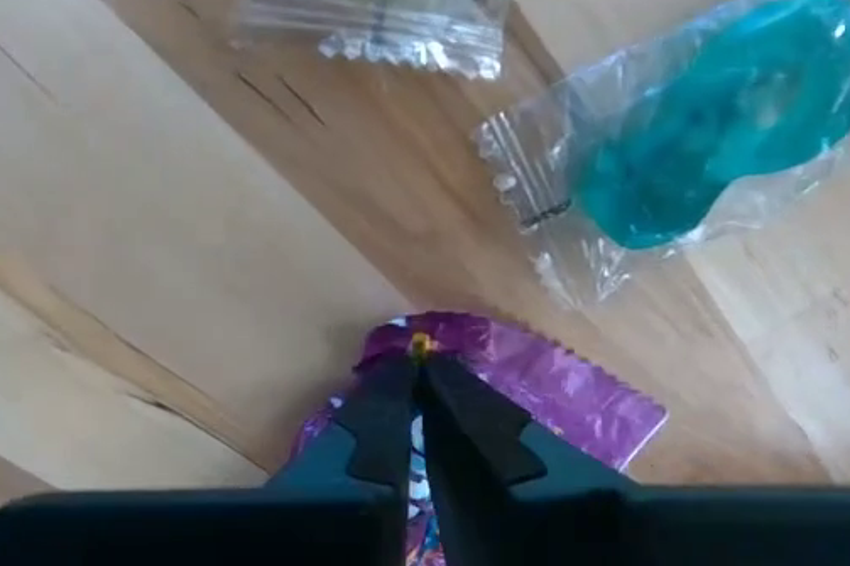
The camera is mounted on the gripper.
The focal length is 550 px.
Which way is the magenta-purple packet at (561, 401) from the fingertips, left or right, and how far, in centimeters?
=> 2.8 cm right
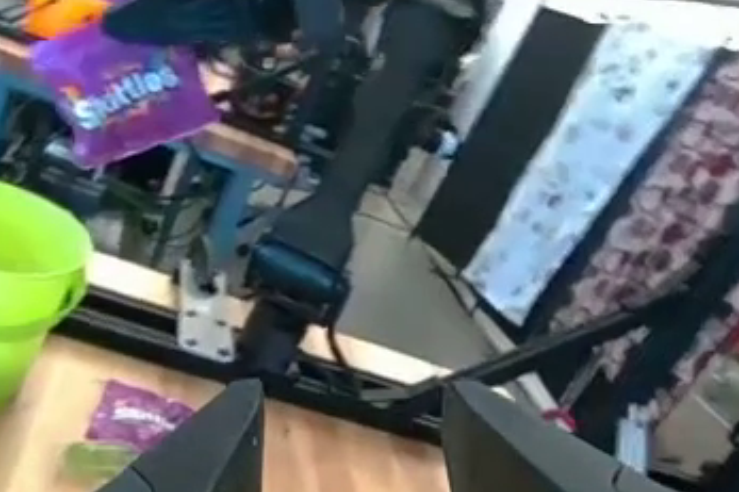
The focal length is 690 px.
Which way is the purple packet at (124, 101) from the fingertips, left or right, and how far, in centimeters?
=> 10.6 cm left
